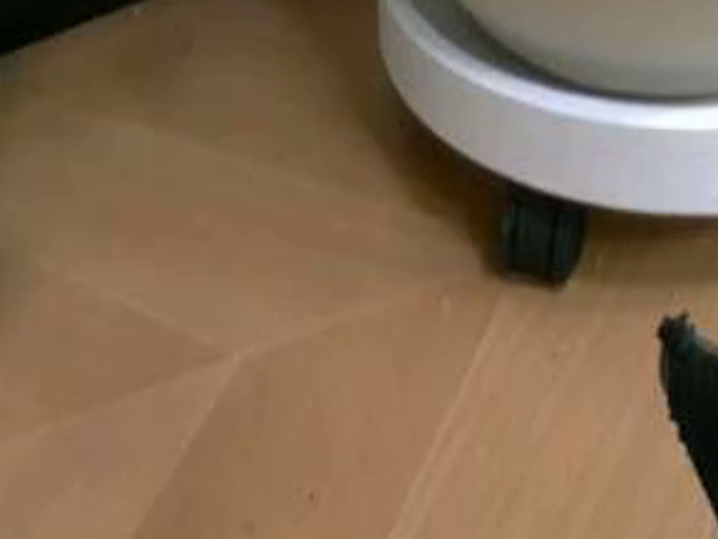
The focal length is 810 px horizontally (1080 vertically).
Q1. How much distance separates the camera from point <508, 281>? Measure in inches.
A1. Roughly 21.7 inches.

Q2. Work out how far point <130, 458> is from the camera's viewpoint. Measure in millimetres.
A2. Approximately 496 millimetres.

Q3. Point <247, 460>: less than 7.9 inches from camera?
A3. No.

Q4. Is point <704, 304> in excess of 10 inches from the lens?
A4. Yes.

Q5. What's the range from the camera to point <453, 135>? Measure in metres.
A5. The depth is 0.530 metres.

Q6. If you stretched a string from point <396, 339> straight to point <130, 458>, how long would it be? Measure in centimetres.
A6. About 18.2 centimetres apart.

